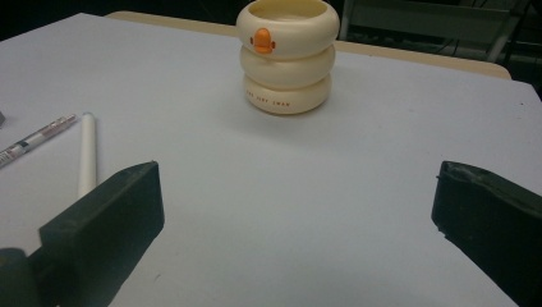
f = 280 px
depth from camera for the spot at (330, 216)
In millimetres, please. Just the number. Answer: 213
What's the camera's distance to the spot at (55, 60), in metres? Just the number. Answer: 0.423
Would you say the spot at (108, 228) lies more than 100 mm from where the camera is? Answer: no
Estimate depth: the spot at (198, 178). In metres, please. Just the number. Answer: 0.245
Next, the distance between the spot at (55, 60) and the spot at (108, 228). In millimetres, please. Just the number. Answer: 490
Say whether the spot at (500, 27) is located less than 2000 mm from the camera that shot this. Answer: yes
